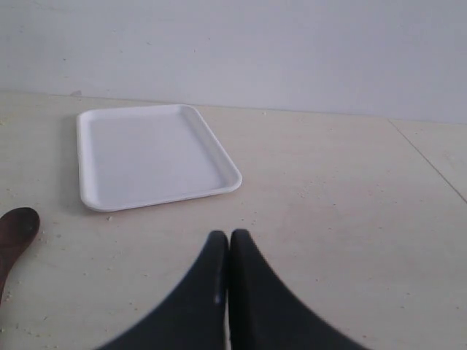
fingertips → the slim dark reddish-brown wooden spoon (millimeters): 317
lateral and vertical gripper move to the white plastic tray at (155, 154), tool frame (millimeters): left 105, down 101
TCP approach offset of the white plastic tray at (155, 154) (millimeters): 386
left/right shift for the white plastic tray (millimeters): left 105
